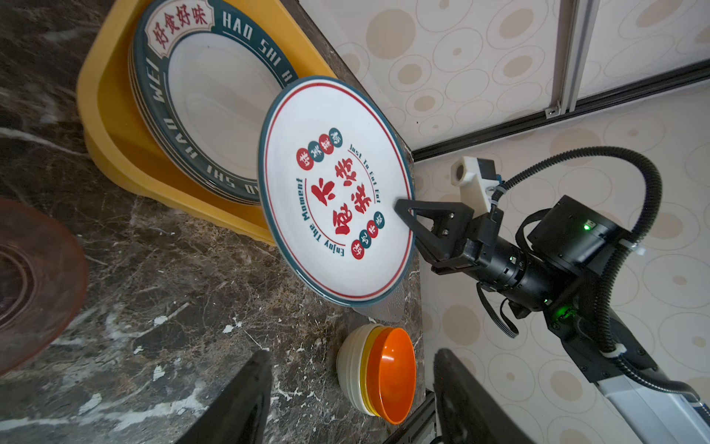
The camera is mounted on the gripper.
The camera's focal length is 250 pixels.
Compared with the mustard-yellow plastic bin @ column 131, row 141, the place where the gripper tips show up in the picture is lower.
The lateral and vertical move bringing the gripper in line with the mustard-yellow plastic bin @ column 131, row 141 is 18.1 centimetres left and 5.1 centimetres up.
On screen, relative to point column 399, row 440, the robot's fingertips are higher.
